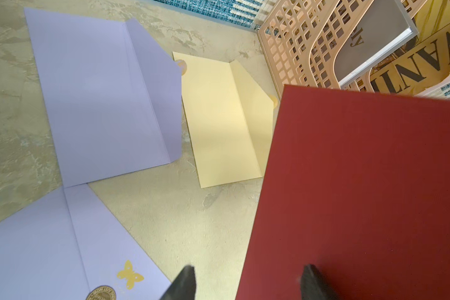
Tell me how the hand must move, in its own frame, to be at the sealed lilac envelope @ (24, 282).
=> 0.191 metres left, then 0.082 metres down, then 0.051 metres forward
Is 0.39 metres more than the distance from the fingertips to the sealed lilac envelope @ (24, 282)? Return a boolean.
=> True
